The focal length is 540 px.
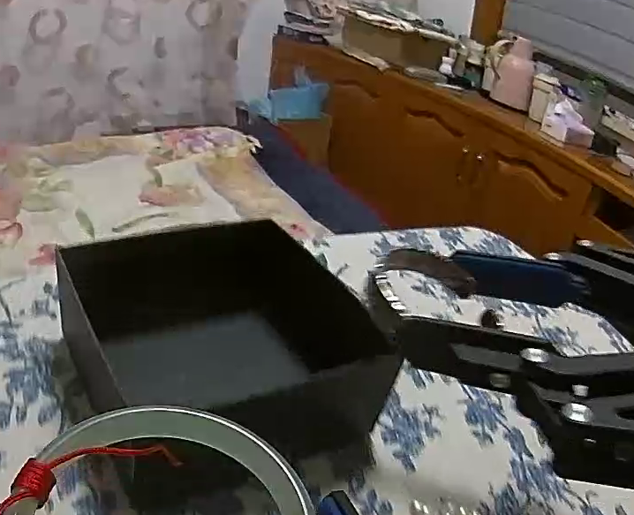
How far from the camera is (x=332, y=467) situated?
9.55 inches

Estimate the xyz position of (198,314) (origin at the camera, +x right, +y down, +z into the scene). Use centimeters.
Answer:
(-6.9, 3.3, 31.2)

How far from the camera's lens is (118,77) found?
77.88 inches

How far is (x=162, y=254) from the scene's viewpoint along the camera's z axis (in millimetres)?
286

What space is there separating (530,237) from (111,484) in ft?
4.720

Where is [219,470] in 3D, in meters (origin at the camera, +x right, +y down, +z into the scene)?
(-0.038, 0.086, 0.207)

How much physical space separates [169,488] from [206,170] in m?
1.148

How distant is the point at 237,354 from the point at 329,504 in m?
0.194

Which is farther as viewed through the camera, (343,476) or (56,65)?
(56,65)

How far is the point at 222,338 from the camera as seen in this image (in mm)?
304

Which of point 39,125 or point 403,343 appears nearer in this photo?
point 403,343

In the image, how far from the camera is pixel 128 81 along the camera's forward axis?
6.580 ft

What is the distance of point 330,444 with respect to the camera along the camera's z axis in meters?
0.245

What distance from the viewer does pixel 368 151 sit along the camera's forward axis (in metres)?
1.935

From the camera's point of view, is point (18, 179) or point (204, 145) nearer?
point (18, 179)

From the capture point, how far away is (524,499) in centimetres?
25.2

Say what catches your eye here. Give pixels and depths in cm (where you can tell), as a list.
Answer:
- open black box [225, 337]: 30.7 cm
- red cord [36, 478]

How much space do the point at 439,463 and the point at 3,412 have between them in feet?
0.724
